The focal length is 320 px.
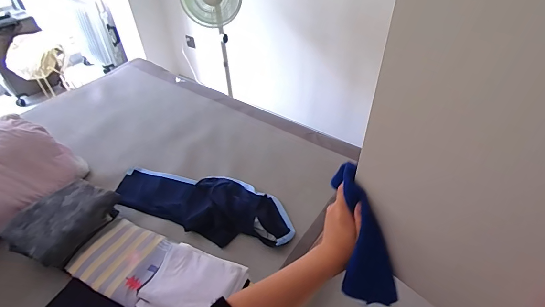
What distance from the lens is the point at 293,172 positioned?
4.520 ft

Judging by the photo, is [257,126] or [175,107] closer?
[257,126]

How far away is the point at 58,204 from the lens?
1.193 metres

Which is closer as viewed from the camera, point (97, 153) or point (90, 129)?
point (97, 153)

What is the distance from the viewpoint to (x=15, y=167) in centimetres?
122.8

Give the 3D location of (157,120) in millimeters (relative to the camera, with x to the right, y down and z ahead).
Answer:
(-650, -187, 1837)

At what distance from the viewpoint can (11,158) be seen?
3.992 ft

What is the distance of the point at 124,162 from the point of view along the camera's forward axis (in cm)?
154.2

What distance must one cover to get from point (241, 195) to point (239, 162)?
0.246 m

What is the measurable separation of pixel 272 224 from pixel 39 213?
0.844 m

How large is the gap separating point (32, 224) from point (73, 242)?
16.5 cm

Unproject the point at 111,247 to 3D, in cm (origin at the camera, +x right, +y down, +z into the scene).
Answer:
(-56.9, 33.4, 114.0)

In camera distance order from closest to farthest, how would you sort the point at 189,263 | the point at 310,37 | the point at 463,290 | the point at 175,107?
the point at 463,290, the point at 189,263, the point at 175,107, the point at 310,37

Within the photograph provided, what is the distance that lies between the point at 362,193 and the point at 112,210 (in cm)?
108.2

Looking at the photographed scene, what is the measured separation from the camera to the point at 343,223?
433mm

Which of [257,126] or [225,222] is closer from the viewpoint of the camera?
[225,222]

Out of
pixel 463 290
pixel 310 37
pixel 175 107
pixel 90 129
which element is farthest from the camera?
pixel 310 37

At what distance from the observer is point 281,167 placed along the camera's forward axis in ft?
4.648

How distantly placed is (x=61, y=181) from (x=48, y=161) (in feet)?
0.309

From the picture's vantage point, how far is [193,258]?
1000 millimetres

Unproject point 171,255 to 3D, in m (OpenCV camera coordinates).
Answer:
(-0.322, 0.325, 1.022)

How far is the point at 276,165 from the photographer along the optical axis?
143.2 cm

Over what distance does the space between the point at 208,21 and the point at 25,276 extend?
1.607 meters
